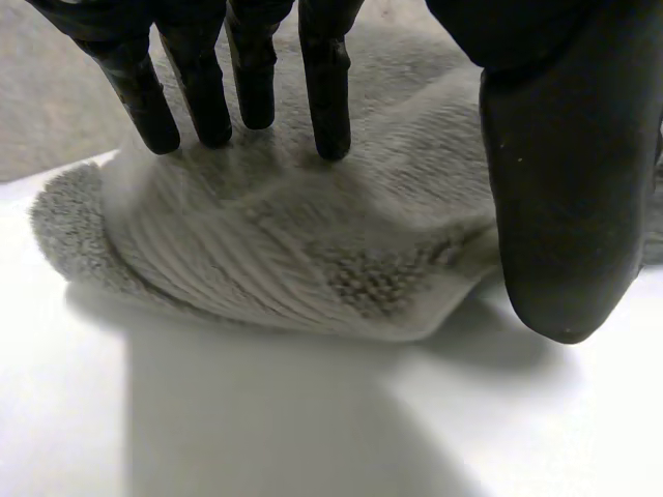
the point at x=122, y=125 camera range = 21.5 inches.
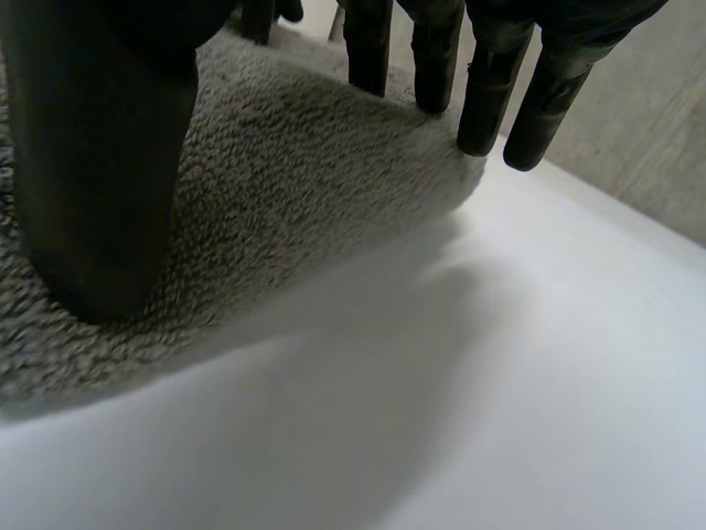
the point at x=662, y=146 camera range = 19.2 inches.
